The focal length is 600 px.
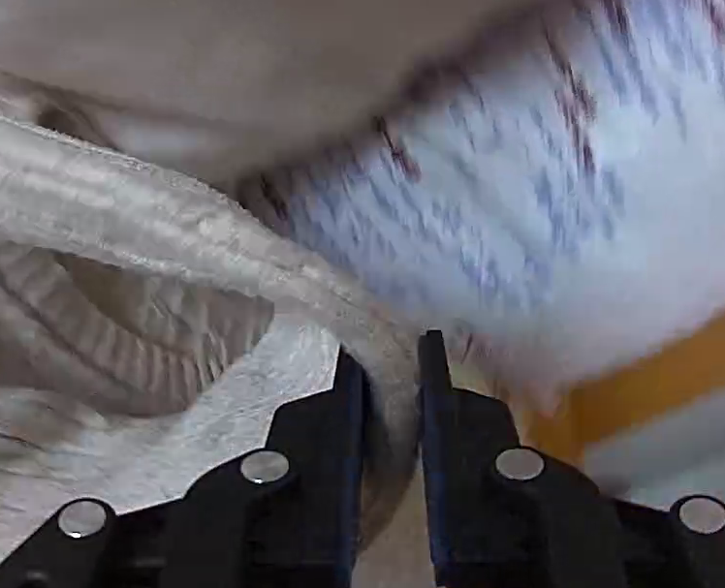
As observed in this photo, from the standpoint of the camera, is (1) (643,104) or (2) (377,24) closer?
(2) (377,24)

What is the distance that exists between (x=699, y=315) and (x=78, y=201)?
41.1cm

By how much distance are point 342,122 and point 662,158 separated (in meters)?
0.170

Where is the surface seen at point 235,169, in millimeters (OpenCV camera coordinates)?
(-45, -43, 203)

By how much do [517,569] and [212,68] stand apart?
0.137 metres

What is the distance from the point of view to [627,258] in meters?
0.313

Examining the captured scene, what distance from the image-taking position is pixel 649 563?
68 millimetres

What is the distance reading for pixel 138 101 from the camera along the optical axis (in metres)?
0.149

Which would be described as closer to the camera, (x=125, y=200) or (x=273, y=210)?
(x=125, y=200)

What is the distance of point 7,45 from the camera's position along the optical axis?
0.115 m

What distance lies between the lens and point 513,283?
32.3cm

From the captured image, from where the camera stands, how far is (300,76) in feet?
0.553

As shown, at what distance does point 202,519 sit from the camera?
7.2cm

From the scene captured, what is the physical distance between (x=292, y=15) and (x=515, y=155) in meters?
0.148

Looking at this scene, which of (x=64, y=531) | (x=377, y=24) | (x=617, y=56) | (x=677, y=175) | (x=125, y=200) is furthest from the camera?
(x=677, y=175)

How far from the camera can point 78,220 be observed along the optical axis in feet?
0.300

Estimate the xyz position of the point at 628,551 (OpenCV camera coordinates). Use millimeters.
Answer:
(35, 37, 70)

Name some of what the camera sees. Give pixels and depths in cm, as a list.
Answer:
- sweater (89,195): 8.9 cm
